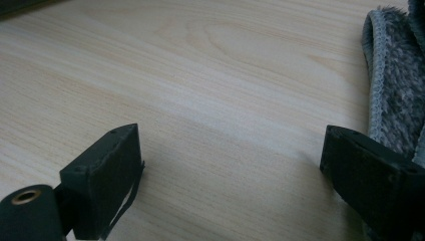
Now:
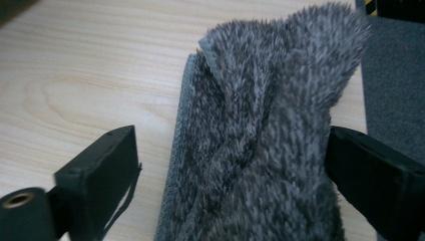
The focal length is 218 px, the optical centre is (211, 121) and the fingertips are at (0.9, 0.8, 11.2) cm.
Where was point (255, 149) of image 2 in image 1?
out of view
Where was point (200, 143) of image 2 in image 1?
[402, 92]
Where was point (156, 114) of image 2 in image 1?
[326, 66]
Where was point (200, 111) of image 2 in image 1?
[399, 61]
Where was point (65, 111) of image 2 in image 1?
[229, 50]
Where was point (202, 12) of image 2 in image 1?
out of view
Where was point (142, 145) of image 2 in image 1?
[315, 91]
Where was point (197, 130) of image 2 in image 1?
[397, 78]
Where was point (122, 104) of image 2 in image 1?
[288, 53]
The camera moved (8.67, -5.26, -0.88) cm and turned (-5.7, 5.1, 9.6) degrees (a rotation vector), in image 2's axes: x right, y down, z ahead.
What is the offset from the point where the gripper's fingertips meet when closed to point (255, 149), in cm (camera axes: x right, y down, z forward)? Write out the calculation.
In image 1: out of view, so can't triangulate
Depth ≈ 8.9 cm
Right of the camera = (x − centre x) × depth ÷ focal length = (255 − 211) × 8.9 ÷ 218 = 1.8 cm
Down from the camera = (y − centre y) × depth ÷ focal length = (149 − 121) × 8.9 ÷ 218 = 1.1 cm
Offset = (right, down, depth) − fingertips = (1.8, 1.1, 8.9) − (0.9, 0.8, 11.2) = (0.9, 0.3, -2.3) cm
If I closed now, would that point be between the fingertips? yes
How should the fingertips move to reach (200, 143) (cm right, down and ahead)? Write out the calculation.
In image 1: (402, 92)
Lens distortion: small
Corrected for the turn = (402, 92) rotated by (5.7, -5.1, -9.6) degrees = (366, 44)
Parallax in x = 366 − 200 = 166 px
Pixels from centre = 366 − 211 = 155 px
Depth = (focal length × move right − pixels from centre × move ahead) ÷ parallax = (218 × 8.67 − 155 × (-0.88)) ÷ 166 = (1890.06 − (-136.4)) ÷ 166 = 2026.46 ÷ 166 = 12.2 cm
Right of the camera = (x − centre x) × depth ÷ focal length = (200 − 211) × 12.2 ÷ 218 = -0.6 cm
Down from the camera = (y − centre y) × depth ÷ focal length = (143 − 121) × 12.2 ÷ 218 = 1.2 cm
Offset = (right, down, depth) − fingertips = (-0.6, 1.2, 12.2) − (0.9, 0.8, 11.2) = (-1.5, 0.4, 1.0) cm
If I closed now, would that point be between the fingertips? maybe
